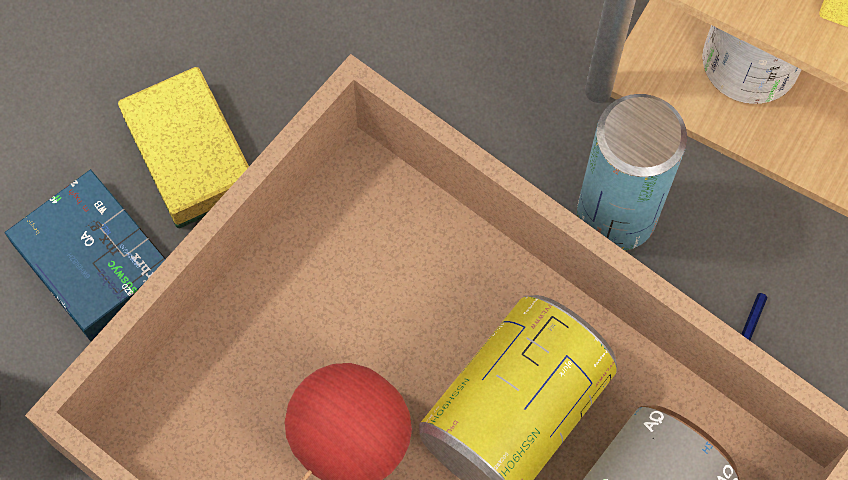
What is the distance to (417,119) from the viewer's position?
40.02 inches

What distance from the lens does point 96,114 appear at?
1099 millimetres

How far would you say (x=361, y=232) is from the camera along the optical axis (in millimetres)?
1067

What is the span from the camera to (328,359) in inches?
40.81

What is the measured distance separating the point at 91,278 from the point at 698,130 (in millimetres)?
409

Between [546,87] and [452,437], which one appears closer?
[452,437]

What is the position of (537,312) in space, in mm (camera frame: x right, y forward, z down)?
(68, 976, 43)

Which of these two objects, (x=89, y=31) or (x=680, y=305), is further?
(x=89, y=31)

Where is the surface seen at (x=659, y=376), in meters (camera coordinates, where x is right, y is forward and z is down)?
(0.149, 1.034, 0.087)

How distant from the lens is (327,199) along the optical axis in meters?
1.07

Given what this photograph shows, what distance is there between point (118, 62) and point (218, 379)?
23.8 cm

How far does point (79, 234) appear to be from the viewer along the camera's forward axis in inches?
41.05

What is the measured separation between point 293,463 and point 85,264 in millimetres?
184

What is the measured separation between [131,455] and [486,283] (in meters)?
0.25

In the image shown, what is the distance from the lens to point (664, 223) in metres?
1.07

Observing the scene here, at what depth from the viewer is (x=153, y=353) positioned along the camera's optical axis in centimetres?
103.1

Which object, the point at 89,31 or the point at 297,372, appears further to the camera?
the point at 89,31
